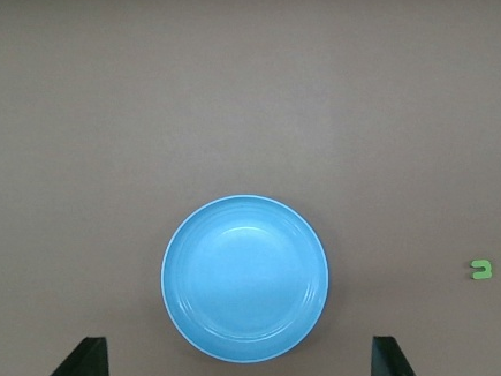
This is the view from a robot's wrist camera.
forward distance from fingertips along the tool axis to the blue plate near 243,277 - 0.377 metres
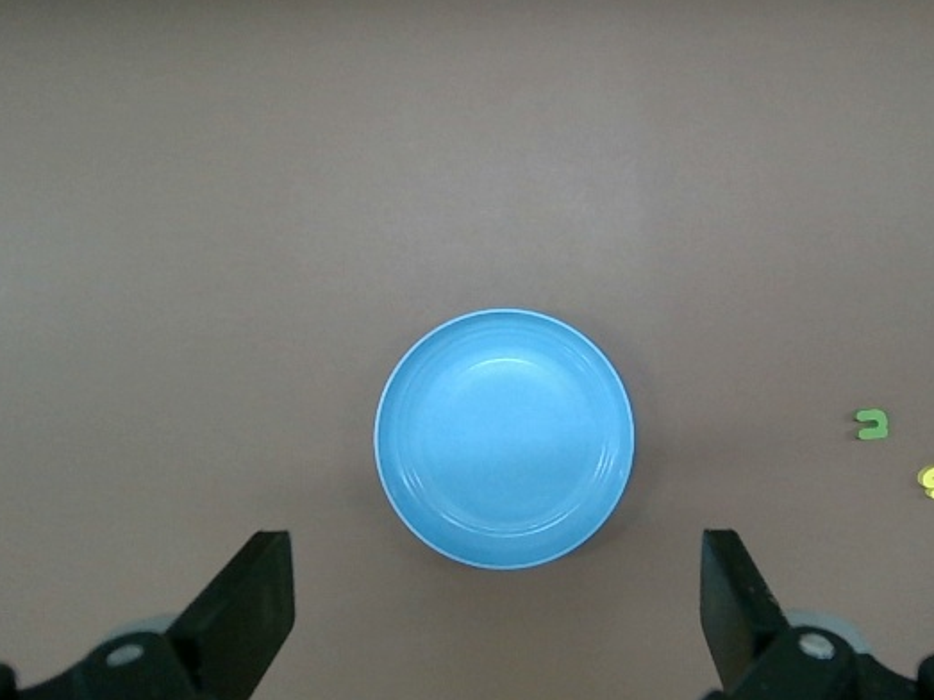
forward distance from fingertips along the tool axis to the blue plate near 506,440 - 0.375 metres
